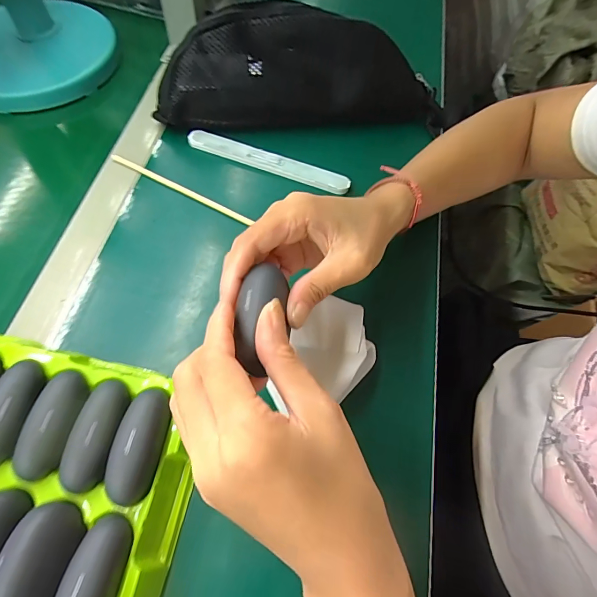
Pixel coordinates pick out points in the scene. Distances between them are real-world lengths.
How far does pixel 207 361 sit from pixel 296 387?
1.71 inches

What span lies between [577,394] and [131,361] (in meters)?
0.34

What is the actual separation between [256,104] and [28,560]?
0.41 m

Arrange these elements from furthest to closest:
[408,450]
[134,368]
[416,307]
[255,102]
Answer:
[255,102] > [416,307] > [408,450] > [134,368]

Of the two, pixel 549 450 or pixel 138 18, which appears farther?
pixel 138 18

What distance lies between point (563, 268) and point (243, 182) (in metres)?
0.90

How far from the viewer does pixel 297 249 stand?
0.26 metres

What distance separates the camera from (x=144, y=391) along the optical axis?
0.23 m

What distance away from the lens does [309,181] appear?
1.213ft

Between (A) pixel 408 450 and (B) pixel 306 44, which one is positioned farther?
(B) pixel 306 44

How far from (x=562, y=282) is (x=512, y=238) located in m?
0.17

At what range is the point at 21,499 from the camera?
201 mm

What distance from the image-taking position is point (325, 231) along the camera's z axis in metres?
0.23

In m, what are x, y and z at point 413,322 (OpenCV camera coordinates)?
(0.105, 0.023, 0.346)

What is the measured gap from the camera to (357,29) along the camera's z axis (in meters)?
0.36

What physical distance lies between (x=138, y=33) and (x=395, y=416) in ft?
2.01

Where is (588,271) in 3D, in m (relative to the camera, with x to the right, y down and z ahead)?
(0.681, -0.063, 0.922)

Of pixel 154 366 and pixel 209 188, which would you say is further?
pixel 209 188

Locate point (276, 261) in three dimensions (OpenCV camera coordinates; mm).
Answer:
(-16, -25, 256)

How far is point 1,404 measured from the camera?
210 millimetres

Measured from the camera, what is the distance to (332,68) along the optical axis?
375 millimetres

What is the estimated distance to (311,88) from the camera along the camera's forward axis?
0.38 metres

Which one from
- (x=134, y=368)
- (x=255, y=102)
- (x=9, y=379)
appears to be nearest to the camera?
(x=9, y=379)
